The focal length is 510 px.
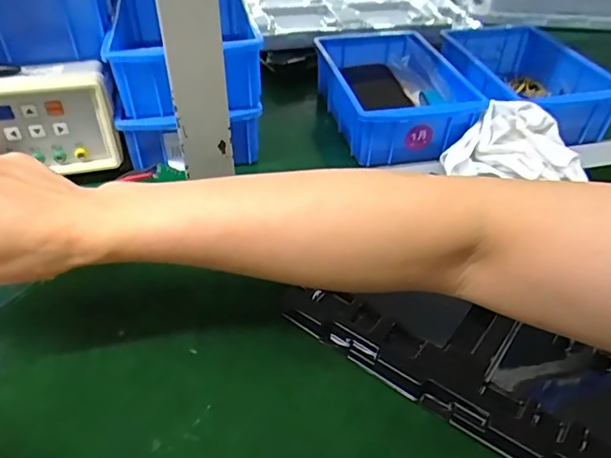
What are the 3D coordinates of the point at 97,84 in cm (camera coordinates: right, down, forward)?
(-17.7, -12.3, 43.6)

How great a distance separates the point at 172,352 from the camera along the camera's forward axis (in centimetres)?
34.4

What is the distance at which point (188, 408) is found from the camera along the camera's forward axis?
314 mm

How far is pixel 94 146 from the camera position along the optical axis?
478mm

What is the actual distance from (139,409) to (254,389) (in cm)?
7.0

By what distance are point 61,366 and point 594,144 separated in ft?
1.76

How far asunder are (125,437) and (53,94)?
29.8 centimetres

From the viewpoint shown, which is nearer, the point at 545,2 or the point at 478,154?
the point at 478,154

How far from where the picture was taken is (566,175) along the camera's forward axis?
486 millimetres

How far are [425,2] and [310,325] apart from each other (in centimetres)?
84.8

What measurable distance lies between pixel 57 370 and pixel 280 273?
16.1cm

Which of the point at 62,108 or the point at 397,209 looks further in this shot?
the point at 62,108

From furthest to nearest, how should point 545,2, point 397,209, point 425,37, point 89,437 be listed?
point 545,2 > point 425,37 > point 89,437 > point 397,209

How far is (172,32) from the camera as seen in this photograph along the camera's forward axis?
349mm

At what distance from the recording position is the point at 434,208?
0.27 m

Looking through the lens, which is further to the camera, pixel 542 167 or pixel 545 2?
pixel 545 2

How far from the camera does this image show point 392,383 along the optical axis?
1.072 feet

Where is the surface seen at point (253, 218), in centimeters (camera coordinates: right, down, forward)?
(-2.9, -0.6, 28.1)

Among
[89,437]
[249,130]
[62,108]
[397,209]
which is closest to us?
[397,209]

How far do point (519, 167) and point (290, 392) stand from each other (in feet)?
1.03

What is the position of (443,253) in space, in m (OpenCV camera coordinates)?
(0.074, 0.013, 0.275)

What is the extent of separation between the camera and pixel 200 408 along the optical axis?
1.027 ft

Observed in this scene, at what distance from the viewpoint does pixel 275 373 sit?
1.086 feet
